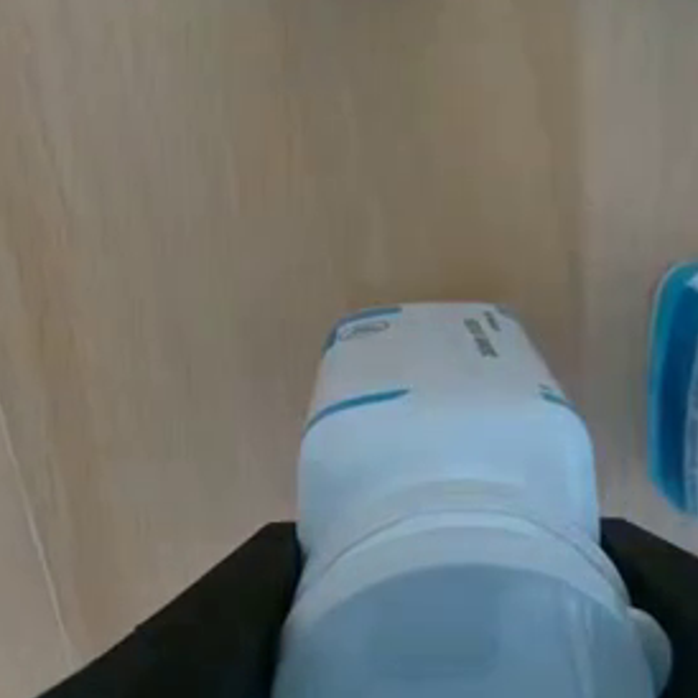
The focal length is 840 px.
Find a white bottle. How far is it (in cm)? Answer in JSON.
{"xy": [472, 668], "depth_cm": 7.8}
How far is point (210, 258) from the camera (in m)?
0.148
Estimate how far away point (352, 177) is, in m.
0.145
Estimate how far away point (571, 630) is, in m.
0.077
